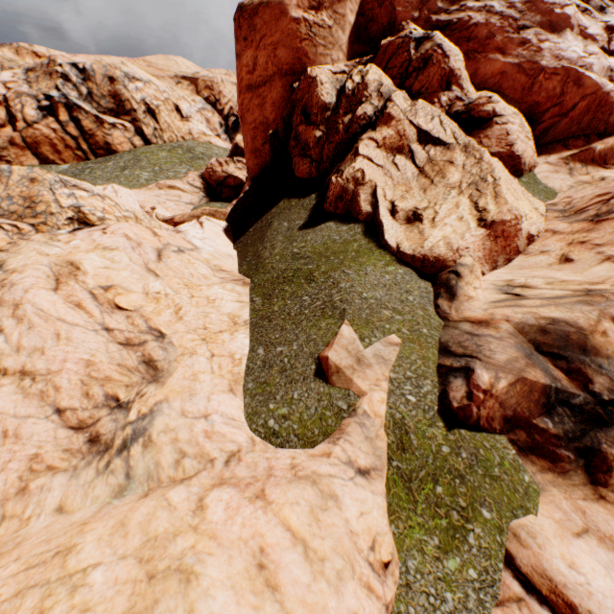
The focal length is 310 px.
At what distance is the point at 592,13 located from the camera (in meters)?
7.78

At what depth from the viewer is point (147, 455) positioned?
280 cm

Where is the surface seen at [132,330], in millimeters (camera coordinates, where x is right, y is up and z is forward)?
(-2129, -287, 3754)

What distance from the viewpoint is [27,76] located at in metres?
45.3

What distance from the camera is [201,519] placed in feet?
7.18

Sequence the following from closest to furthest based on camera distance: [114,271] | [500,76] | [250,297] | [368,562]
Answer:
[368,562], [114,271], [250,297], [500,76]

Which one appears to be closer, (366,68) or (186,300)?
(186,300)

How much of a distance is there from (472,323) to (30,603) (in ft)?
14.6

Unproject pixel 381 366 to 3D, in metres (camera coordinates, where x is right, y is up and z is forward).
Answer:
(0.83, -0.66, 3.44)

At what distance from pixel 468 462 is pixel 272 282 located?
3.55 metres

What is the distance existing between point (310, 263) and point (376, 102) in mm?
4424

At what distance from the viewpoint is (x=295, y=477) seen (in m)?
2.57

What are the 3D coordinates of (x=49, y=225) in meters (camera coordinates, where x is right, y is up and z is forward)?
(-13.00, 4.09, 15.49)

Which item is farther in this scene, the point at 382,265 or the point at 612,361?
the point at 382,265

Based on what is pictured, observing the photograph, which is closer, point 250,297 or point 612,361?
point 612,361

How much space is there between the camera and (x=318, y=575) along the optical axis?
1951 millimetres

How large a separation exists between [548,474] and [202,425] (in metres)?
3.51

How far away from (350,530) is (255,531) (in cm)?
72

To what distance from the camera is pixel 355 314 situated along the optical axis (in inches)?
157

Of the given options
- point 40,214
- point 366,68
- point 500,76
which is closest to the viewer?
point 366,68

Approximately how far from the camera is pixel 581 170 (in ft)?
23.5

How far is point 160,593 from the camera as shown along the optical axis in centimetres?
171

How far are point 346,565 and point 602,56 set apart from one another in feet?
38.2
